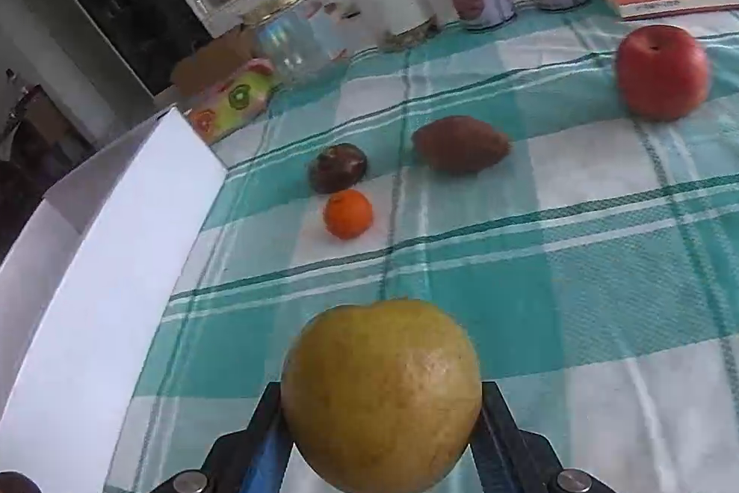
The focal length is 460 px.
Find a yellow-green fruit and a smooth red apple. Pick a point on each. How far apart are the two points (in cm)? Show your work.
Yellow-green fruit: at (378, 384), depth ≈ 8.9 cm
Smooth red apple: at (664, 73), depth ≈ 22.0 cm
Difference across the image ≈ 22.5 cm
Depth difference = 22.0 - 8.9 = 13.1 cm
Total distance = sqrt(difference across the image^2 + depth difference^2) = sqrt(22.5^2 + 13.1^2) = 26.0 cm
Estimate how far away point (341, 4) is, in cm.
242.6
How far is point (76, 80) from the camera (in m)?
3.45
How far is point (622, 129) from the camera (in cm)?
26.5
